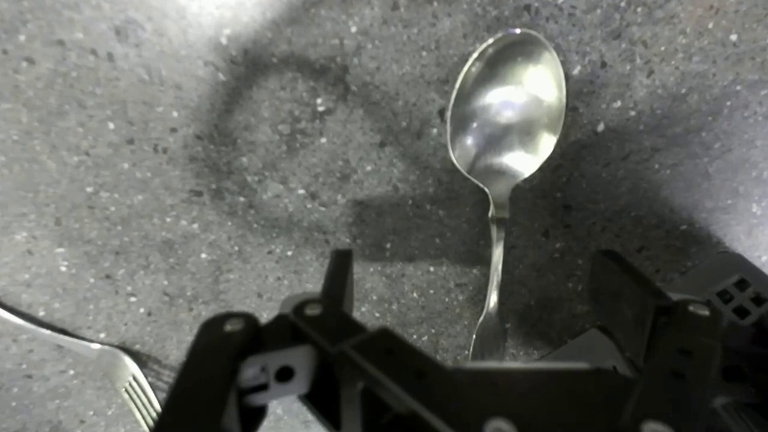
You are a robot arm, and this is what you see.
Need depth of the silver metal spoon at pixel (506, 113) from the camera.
~14.7 cm

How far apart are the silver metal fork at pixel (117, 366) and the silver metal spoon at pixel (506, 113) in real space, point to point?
~21.1 cm

